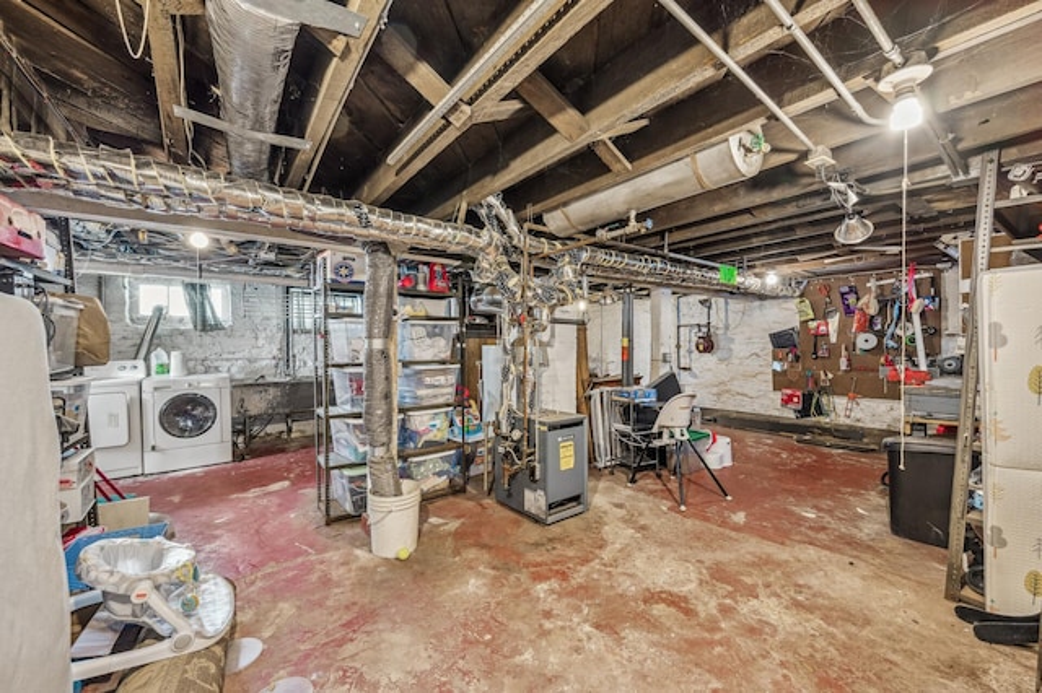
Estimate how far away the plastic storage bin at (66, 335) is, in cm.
206.6
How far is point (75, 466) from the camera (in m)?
2.165
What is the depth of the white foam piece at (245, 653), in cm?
186.4
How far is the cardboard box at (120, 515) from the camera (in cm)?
269.9
